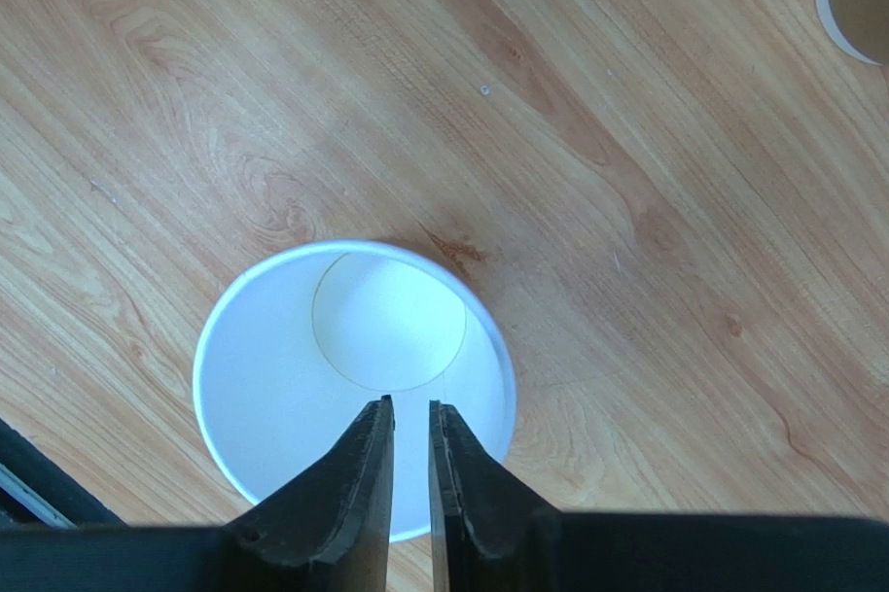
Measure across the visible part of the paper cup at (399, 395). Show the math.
Actual size ≈ 8.6 cm
Opposite edges: (199, 341), (514, 426)
Size in the image = √((514 - 199)² + (426 - 341)²) = 326 px
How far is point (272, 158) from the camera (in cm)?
24.2
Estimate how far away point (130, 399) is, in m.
0.28
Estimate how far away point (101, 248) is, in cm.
25.8
